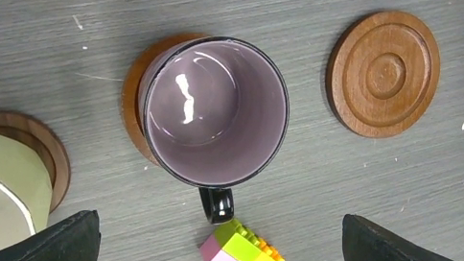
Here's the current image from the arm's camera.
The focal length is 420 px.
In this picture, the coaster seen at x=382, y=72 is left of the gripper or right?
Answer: right
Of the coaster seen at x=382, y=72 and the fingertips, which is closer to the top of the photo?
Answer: the coaster seen at x=382, y=72
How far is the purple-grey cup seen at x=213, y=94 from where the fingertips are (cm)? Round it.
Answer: approximately 20 cm
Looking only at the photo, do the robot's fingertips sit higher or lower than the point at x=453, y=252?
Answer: higher
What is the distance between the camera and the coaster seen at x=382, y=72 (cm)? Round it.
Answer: approximately 36 cm
